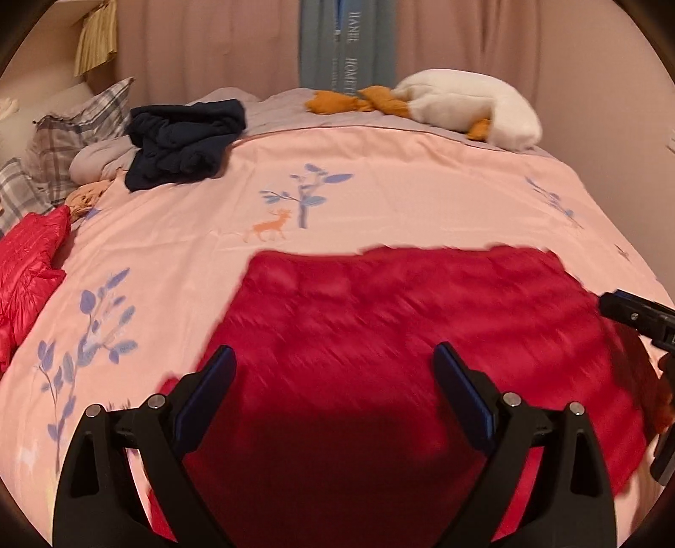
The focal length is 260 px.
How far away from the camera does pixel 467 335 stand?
12.2cm

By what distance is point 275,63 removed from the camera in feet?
2.923

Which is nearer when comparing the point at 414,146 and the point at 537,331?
the point at 537,331

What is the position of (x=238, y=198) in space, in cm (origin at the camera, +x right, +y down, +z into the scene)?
(-16.3, -12.5, 40.1)

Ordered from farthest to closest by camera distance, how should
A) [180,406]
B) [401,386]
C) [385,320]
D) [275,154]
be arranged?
1. [275,154]
2. [385,320]
3. [401,386]
4. [180,406]

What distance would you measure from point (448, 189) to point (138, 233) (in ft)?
1.803

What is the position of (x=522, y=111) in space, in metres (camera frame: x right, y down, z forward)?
(0.561, -0.493, 0.524)

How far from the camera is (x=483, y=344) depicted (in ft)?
0.383

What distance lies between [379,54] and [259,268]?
124.9cm

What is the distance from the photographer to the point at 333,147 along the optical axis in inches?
20.10

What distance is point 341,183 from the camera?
0.441m

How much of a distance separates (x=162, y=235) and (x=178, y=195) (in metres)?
0.139

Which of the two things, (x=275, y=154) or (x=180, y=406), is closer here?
(x=180, y=406)

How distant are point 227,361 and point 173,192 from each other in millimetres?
481

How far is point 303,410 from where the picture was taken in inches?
4.22

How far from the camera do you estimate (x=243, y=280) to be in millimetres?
191

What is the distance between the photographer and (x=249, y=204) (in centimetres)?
38.7

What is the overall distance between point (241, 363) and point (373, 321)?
0.078m

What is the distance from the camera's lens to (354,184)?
17.24 inches

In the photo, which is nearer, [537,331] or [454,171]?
[537,331]

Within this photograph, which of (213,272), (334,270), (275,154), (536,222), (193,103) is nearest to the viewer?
(334,270)

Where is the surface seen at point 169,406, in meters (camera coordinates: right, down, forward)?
(-0.053, 0.042, 0.063)

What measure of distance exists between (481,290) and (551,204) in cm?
54.1
